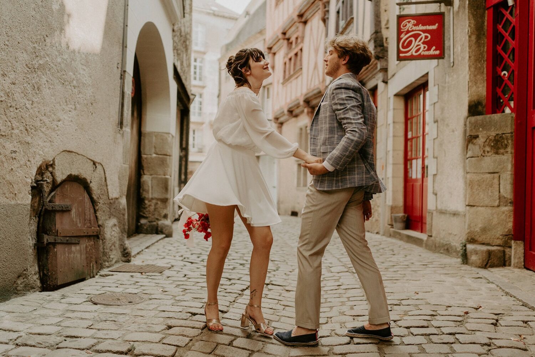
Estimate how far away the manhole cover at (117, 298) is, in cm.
359.6
